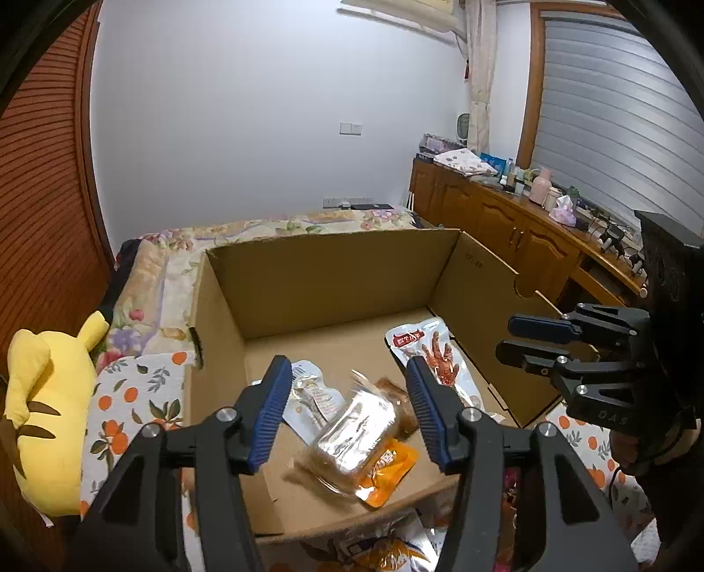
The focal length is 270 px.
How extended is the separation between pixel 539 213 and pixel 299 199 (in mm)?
1629

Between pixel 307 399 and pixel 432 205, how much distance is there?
199.3 centimetres

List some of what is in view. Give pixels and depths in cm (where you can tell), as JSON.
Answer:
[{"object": "clear-wrapped cake", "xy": [357, 427]}, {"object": "cardboard box", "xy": [316, 282], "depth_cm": 29.2}, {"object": "chicken-foot packet", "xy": [434, 357], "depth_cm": 28.9}, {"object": "orange pouch", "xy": [390, 473], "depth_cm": 17.1}, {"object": "yellow plush toy", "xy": [43, 423]}, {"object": "pale sachet", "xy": [307, 396], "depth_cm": 23.4}]

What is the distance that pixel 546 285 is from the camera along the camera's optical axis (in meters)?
1.14

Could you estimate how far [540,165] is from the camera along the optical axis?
1.36 meters

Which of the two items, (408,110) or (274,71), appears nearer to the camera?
(274,71)

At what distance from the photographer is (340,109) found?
5.266 ft

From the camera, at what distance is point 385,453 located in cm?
18.4

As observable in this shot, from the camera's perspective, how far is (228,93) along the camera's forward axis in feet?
4.15

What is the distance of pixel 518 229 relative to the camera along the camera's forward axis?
1255 millimetres

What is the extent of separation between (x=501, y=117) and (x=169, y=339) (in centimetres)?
231.2

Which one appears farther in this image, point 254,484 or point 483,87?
point 483,87

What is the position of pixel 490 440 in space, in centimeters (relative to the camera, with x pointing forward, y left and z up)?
(6.1, -4.0, -4.2)

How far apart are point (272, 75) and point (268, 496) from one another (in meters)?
1.99

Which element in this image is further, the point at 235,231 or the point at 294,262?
the point at 235,231

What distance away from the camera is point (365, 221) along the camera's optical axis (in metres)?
1.31

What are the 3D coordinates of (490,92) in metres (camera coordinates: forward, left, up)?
(1.421, -1.059, 1.510)

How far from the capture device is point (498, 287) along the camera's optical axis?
0.890ft
